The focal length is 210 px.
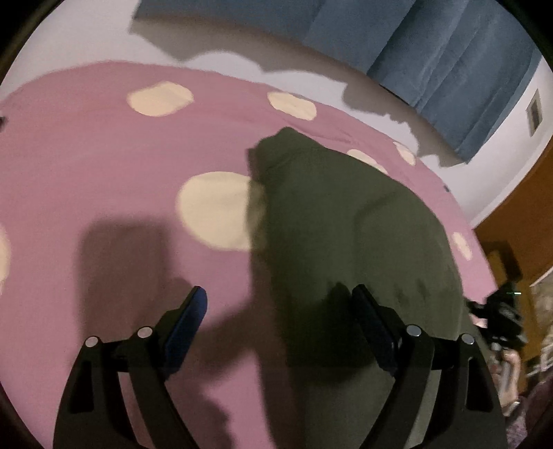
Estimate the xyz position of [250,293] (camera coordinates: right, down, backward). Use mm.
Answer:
(-21, 46, -151)

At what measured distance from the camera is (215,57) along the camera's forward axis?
0.434 meters

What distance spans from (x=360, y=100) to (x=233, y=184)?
0.661 metres

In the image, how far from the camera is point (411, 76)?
417 mm

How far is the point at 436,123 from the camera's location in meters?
0.580

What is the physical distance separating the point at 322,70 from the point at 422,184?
1.491 feet

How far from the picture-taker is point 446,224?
416mm

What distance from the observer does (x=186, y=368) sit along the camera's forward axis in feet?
0.336

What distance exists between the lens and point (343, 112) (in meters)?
0.459

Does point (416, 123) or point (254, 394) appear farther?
point (416, 123)

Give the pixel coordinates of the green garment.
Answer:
(346,242)

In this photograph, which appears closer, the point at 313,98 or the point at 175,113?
the point at 175,113

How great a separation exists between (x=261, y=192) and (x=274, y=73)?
0.529m

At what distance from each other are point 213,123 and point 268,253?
0.191 meters

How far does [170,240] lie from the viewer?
0.484 ft

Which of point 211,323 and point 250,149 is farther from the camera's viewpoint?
point 250,149

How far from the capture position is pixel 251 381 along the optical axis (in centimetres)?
11.3

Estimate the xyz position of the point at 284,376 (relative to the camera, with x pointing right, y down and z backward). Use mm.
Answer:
(4, 102, -122)
